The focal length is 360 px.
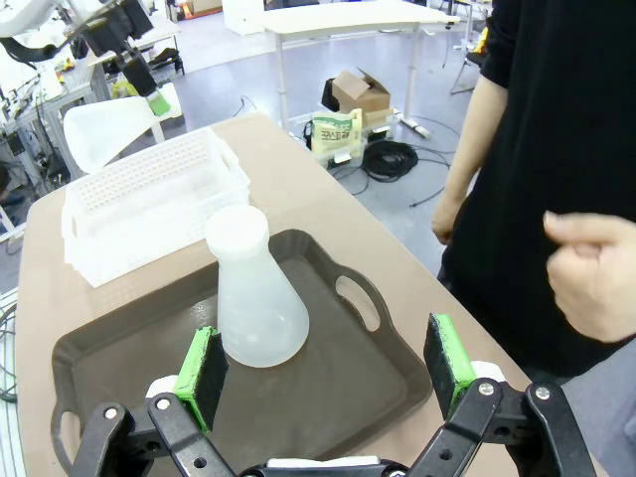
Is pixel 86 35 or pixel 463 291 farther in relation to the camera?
pixel 463 291

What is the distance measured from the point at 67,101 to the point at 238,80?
187.2cm

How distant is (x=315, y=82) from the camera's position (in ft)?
9.813

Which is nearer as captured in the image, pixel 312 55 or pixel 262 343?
pixel 262 343

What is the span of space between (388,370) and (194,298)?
0.251 m

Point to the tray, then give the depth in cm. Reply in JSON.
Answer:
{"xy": [118, 357], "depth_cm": 38.2}

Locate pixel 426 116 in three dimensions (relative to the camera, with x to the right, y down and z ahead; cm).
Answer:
(80.5, -96.9, 249.9)

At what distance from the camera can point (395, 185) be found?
75.63 inches

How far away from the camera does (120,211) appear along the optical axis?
0.570 meters

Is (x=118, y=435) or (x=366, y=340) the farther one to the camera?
(x=366, y=340)

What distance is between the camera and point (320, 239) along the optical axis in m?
0.509

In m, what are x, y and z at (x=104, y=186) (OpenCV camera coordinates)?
(-0.378, -0.106, 0.555)

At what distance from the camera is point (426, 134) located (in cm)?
226.5

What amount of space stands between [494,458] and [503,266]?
0.242 m

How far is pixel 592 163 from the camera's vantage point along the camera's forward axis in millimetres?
266

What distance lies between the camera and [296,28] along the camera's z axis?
55.19 inches

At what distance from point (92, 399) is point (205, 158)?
455 millimetres

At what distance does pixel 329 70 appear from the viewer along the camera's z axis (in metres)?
3.213
